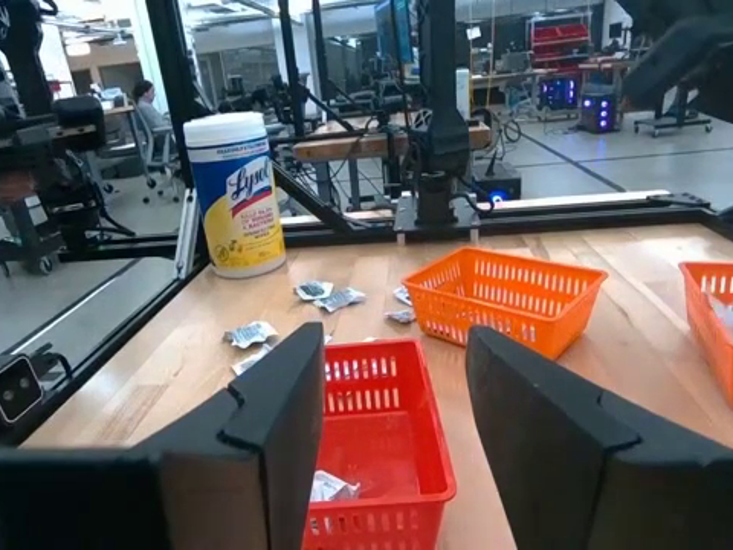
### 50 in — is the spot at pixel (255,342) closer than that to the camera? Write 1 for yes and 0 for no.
1

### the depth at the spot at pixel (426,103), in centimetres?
Estimated at 68.6 cm.

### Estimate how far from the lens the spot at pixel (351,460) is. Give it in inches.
It's 14.1 in away.

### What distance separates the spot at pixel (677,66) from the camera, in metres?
0.339 m, roughly.

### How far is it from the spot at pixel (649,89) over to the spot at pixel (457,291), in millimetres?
approx 301 mm

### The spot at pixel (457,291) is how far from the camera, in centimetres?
59.3 cm or so.

